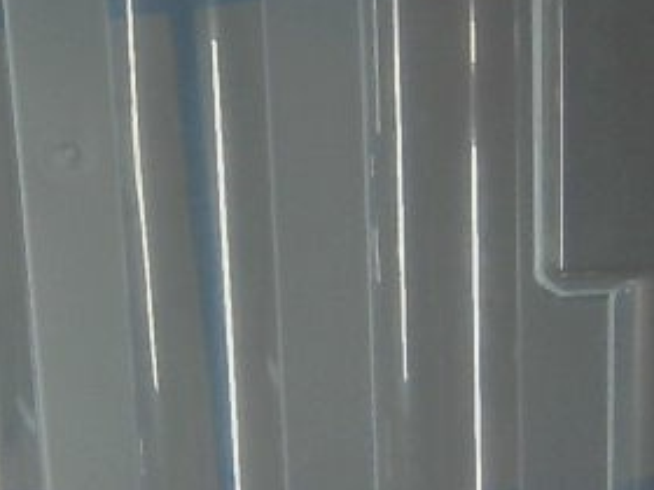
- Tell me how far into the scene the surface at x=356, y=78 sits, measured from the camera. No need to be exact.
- 45 centimeters
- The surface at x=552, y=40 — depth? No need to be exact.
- 45 centimeters
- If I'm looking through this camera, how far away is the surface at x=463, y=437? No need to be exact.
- 50 centimeters
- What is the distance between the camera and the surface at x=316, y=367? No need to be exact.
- 48 centimeters
